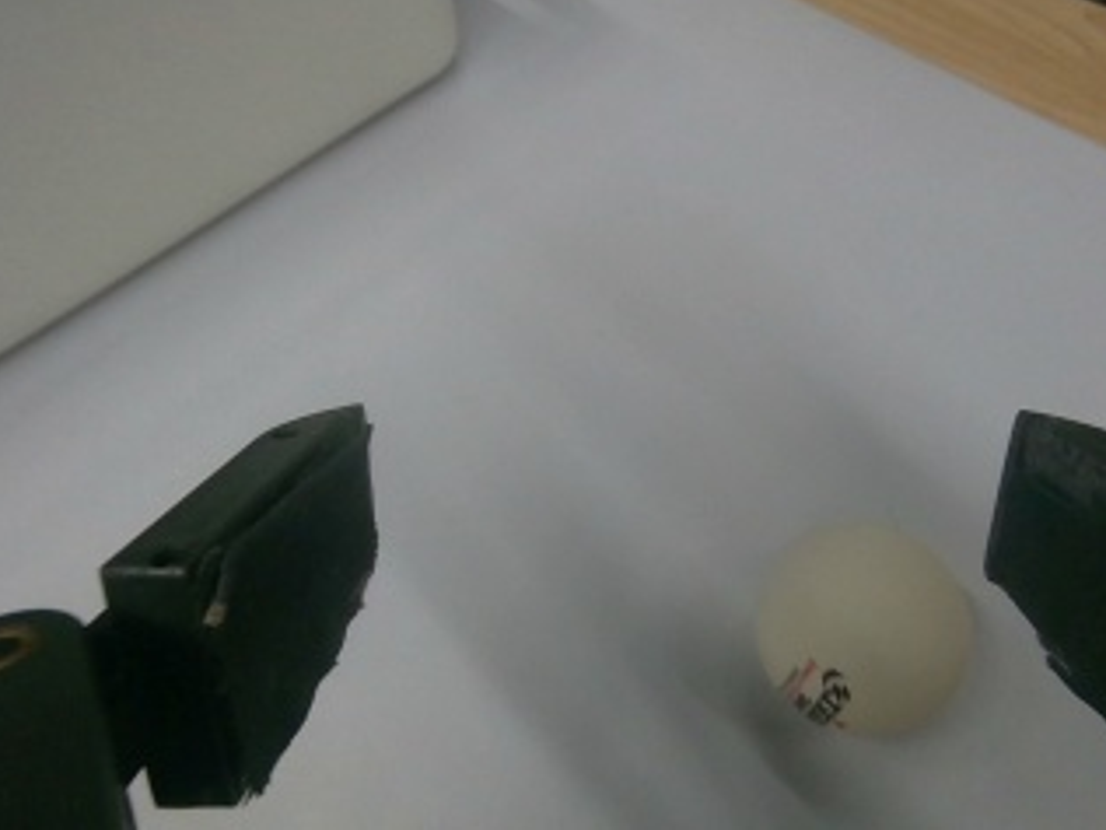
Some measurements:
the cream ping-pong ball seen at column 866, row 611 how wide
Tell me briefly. It measures about 0.037m.
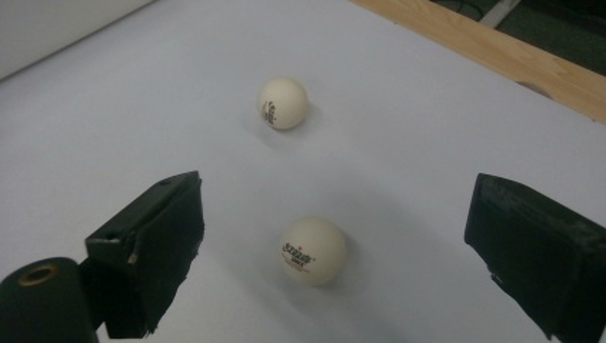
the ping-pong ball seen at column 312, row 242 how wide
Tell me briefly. It measures about 0.038m.
